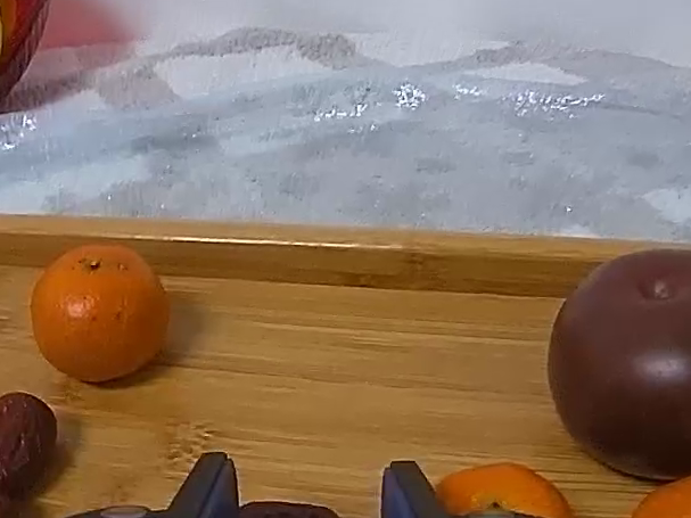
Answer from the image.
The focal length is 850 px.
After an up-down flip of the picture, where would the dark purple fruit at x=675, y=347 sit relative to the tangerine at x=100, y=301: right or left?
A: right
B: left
A
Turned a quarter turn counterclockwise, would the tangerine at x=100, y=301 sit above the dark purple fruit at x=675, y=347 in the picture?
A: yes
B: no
B
